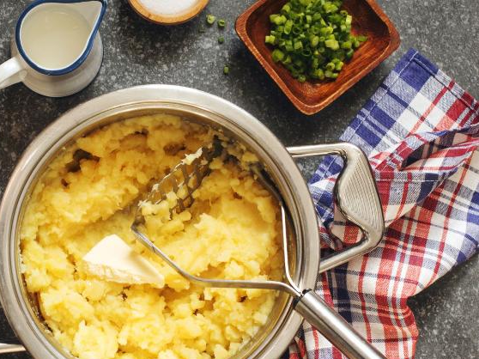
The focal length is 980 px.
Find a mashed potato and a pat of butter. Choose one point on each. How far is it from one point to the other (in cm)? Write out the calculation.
Mashed potato: at (187, 239), depth ≈ 75.1 cm
Pat of butter: at (120, 264), depth ≈ 72.9 cm
Gap across the image ≈ 5.4 cm
Depth gap = 75.1 - 72.9 = 2.2 cm
Distance = √(gap across the image² + depth gap²) = √(5.4² + 2.2²) = 5.8 cm
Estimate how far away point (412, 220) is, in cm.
80.2
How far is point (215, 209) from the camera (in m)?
0.76
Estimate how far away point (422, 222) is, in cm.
80.1
